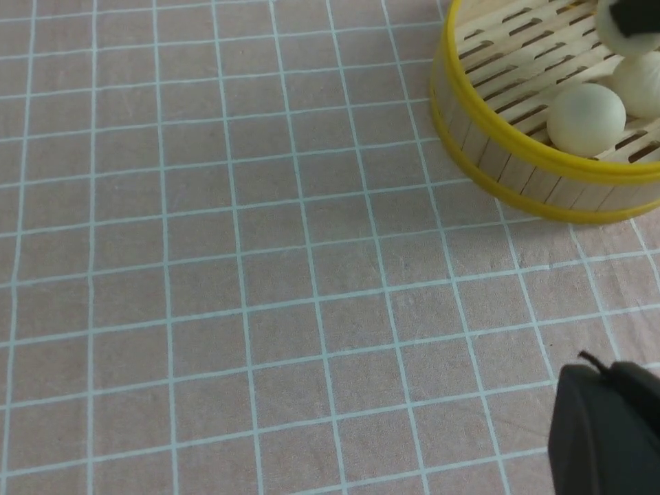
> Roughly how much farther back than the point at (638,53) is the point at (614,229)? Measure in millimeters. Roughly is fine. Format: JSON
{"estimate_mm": 64}
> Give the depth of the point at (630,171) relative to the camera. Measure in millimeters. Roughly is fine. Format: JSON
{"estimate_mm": 397}
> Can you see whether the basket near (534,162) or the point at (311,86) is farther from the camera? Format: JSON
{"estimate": "point at (311,86)"}
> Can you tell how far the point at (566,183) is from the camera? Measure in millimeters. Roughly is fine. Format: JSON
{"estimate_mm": 411}
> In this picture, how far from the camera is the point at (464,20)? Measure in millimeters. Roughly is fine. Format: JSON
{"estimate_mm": 480}
